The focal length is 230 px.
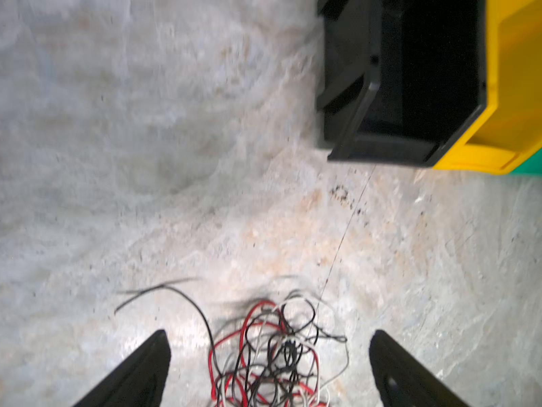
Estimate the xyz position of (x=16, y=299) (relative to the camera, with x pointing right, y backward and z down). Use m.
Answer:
(-0.181, -0.159, 0.064)

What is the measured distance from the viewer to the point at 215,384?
0.650 ft

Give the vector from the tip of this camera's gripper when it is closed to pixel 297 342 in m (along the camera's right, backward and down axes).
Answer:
(0.027, -0.130, 0.074)

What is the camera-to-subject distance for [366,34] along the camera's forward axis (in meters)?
0.163

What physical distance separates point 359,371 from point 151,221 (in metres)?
0.254

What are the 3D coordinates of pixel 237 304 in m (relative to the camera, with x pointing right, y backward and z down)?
(-0.031, -0.206, 0.086)

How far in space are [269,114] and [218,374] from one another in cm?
22.5

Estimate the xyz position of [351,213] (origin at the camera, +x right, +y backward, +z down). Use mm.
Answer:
(86, -245, 10)

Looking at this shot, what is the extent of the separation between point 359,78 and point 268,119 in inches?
3.33

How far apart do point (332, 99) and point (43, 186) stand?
0.772 ft

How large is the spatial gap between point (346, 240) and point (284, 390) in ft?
0.491

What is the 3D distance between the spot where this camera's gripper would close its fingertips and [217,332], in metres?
0.128

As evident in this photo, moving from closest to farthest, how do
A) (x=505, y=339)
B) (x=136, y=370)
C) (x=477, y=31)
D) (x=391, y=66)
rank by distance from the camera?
(x=136, y=370), (x=477, y=31), (x=391, y=66), (x=505, y=339)

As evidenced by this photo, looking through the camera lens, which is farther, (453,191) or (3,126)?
(453,191)

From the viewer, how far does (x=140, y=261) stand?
0.183 m

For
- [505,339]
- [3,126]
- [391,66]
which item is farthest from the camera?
[505,339]

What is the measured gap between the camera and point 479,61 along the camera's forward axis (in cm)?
19.4

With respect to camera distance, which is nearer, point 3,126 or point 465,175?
point 3,126

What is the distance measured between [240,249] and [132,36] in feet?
0.610

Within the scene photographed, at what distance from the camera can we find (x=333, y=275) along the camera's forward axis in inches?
9.30

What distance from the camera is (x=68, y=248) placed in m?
0.169

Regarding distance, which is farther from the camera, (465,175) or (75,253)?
(465,175)

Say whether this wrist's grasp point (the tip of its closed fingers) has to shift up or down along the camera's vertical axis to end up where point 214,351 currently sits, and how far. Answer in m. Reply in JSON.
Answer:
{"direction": "down", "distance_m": 0.069}

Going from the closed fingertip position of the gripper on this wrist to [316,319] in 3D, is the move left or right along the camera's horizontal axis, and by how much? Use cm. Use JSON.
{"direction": "right", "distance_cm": 4.8}

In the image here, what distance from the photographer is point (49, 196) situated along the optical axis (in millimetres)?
167

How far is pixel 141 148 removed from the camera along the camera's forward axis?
18.6 cm

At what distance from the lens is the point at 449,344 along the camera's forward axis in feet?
0.931
